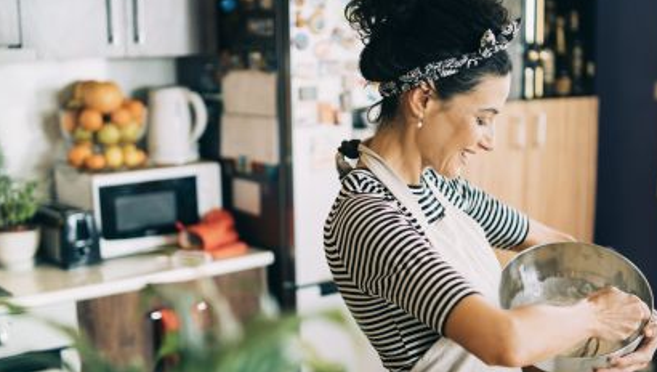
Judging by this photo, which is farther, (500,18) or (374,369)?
(374,369)

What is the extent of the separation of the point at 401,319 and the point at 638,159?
103 inches

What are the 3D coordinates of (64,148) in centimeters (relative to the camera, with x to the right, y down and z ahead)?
(-94, -13, 324)

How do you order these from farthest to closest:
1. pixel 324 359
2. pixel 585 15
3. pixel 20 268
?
pixel 585 15
pixel 20 268
pixel 324 359

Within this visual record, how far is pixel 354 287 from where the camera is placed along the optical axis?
152cm

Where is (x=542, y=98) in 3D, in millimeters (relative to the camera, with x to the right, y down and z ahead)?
(853, -348, 3624)

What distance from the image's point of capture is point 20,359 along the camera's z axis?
0.60 meters

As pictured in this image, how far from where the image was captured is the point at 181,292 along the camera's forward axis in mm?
544

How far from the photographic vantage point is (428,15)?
5.07ft

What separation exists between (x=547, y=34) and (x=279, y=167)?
1379mm

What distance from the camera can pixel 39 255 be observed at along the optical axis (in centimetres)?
305

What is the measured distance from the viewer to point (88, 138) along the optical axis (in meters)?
3.13

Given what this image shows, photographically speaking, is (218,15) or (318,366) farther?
(218,15)

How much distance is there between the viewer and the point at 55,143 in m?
3.23

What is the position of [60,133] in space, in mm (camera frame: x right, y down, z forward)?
(-950, -184, 3231)

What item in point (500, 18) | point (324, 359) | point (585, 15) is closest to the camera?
point (324, 359)

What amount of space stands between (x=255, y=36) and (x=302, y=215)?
62 cm

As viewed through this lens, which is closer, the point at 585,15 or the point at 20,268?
the point at 20,268

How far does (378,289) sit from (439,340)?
0.51 feet

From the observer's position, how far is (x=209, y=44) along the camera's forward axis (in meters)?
3.17

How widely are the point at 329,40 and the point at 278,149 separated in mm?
397

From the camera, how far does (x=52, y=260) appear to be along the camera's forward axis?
296 centimetres

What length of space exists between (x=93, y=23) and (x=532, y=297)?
1.82 metres
